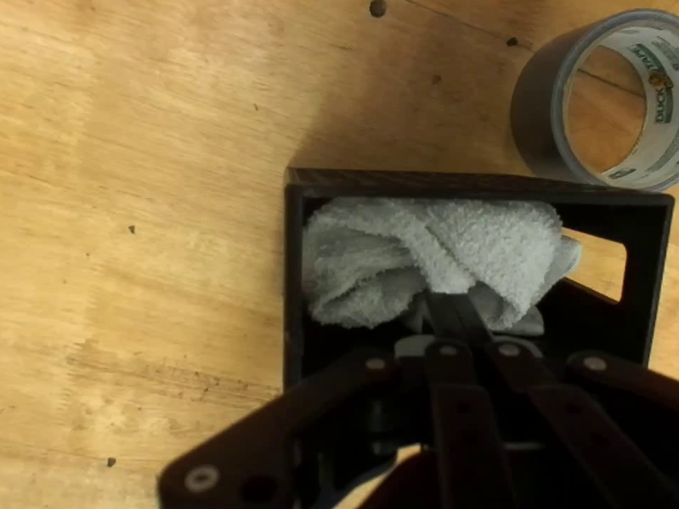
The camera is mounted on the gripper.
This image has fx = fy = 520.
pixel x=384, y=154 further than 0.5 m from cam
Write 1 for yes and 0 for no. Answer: 0
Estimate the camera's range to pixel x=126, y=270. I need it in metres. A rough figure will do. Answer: Around 0.29 m.
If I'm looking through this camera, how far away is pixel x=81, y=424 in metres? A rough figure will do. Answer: About 0.31 m.
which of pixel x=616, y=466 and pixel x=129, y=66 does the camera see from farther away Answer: Pixel x=129, y=66 is the more distant one.
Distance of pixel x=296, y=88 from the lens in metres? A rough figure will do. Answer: Somewhere near 0.28 m.
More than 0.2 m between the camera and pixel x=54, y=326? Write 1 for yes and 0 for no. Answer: 1
